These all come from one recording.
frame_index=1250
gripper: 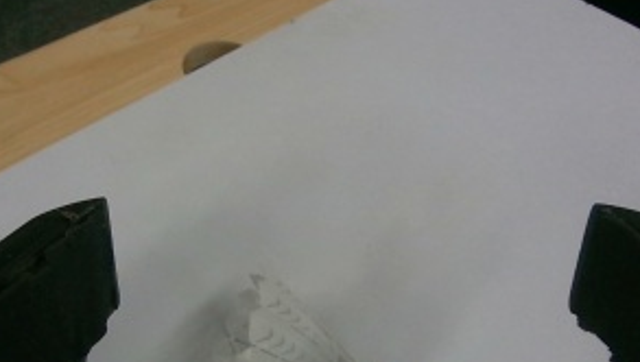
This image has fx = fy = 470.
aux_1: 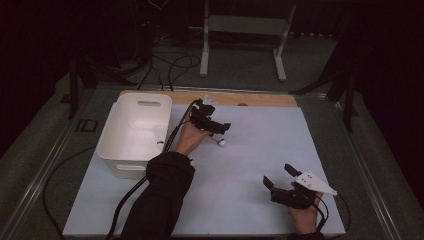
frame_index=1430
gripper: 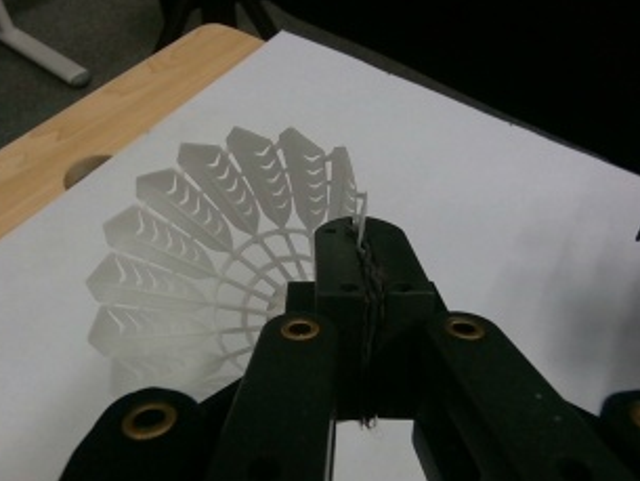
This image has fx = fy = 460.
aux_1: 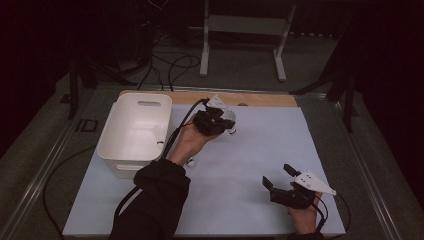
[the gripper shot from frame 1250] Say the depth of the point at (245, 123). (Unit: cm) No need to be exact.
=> 25
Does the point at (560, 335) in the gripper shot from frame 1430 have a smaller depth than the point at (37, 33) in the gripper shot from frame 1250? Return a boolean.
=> true
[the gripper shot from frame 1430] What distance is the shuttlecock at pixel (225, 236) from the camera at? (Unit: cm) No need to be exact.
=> 17
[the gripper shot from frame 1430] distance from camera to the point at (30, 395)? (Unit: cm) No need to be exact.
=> 24
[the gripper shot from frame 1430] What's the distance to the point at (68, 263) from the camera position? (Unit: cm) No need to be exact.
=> 29
